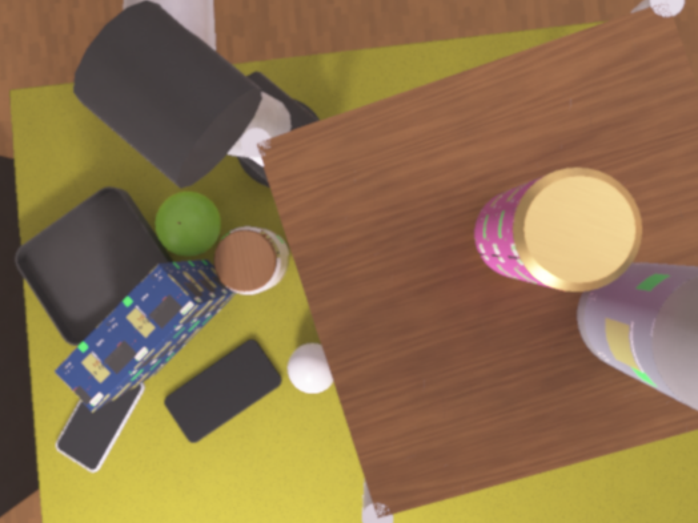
Input: Between the tray at (89, 261) and the box at (144, 332), which is at greater depth?
Output: tray
Input: Say the depth of the ball at (309, 369). (Unit: mm) Roughly is fine.
Output: 919
Input: Tell me the distance from the viewpoint to the surface at (400, 178). (Unit: mm) Roughly is fine.
Output: 458
